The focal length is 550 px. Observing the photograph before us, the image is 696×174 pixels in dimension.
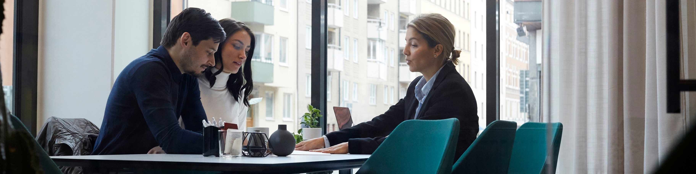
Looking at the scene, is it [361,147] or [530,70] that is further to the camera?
[530,70]

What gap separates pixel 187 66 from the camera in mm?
2152

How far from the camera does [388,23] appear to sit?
11.0 m

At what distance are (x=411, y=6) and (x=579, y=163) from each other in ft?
15.2

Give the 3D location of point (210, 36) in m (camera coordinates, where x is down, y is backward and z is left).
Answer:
(-0.20, -2.18, 0.55)

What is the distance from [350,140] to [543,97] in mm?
983

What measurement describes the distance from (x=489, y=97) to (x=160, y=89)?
1710mm

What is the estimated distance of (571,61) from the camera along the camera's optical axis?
2377 mm

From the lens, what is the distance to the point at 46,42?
3.44 m

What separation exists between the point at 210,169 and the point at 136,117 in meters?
0.85

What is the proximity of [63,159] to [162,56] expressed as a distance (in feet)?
2.51

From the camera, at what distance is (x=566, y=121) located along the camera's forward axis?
93.5 inches

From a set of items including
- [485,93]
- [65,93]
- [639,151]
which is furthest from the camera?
[65,93]

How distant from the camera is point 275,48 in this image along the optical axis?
16.5 metres

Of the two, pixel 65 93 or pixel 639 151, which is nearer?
pixel 639 151

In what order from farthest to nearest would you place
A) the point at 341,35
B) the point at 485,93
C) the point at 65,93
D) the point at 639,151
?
the point at 341,35 > the point at 65,93 > the point at 485,93 > the point at 639,151

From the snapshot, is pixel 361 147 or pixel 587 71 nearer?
pixel 361 147

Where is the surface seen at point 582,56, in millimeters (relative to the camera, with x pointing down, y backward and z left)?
(-130, -2356, -1007)

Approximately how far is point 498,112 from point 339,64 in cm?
533

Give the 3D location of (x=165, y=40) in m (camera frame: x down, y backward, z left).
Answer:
(-0.18, -2.14, 0.71)

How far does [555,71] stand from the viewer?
2398 mm

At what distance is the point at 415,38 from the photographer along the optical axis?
8.19ft

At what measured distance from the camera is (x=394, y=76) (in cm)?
624
